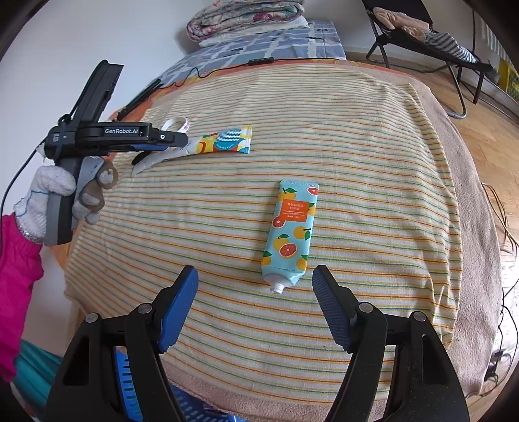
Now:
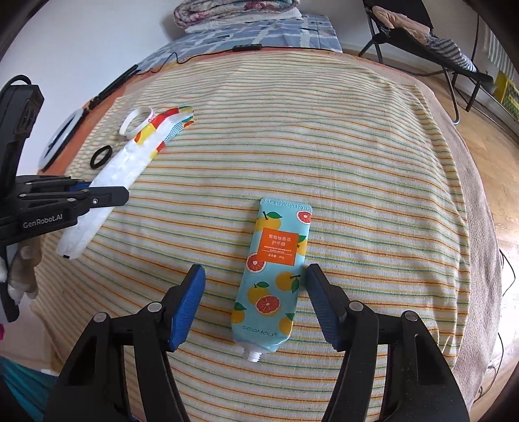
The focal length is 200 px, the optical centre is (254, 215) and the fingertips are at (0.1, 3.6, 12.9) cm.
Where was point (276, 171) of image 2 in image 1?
[292, 161]
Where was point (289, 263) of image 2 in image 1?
[302, 220]
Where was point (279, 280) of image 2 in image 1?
[296, 232]
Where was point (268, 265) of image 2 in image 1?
[287, 223]
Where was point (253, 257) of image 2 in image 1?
[277, 218]
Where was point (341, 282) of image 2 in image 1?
[343, 235]
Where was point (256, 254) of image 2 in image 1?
[278, 216]
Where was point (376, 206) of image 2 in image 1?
[369, 182]
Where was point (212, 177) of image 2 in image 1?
[243, 167]
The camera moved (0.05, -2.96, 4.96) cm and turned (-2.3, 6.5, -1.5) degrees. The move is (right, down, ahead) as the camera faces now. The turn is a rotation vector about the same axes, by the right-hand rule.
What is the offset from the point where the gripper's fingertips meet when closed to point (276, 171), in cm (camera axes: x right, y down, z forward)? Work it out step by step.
In image 1: (292, 161)
Lens distortion: too large to triangulate
Depth ≈ 15.4 cm
Right of the camera = (x − centre x) × depth / focal length = (276 − 254) × 15.4 / 200 = 1.7 cm
Down from the camera = (y − centre y) × depth / focal length = (171 − 215) × 15.4 / 200 = -3.4 cm
From the fingertips = (right, down, depth) − fingertips = (1.7, -3.4, 15.4) − (0.1, 3.6, 12.9) = (1.6, -7.0, 2.5) cm
Is that point where the fingertips would close? no
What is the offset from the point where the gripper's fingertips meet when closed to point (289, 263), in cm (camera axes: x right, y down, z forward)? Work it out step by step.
In image 1: (302, 220)
Lens distortion: small
Without the rotation = (302, 220) rotated by (2.3, -6.5, 1.5) degrees = (278, 213)
Disparity in y = 213 − 263 = -50 px
Pixels from centre = 213 − 215 = -2 px
Depth = (focal length × move down − pixels from centre × move ahead) / disparity = (200 × (-2.96) − (-2) × 4.96) / (-50) = (-592 − (-9.92)) / (-50) = -582.08 / (-50) = 11.6 cm
Right of the camera = (x − centre x) × depth / focal length = (289 − 254) × 11.6 / 200 = 2.0 cm
Down from the camera = (y − centre y) × depth / focal length = (263 − 215) × 11.6 / 200 = 2.8 cm
From the fingertips = (right, down, depth) − fingertips = (2.0, 2.8, 11.6) − (0.1, 3.6, 12.9) = (1.9, -0.8, -1.3) cm
Is that point where the fingertips would close? maybe
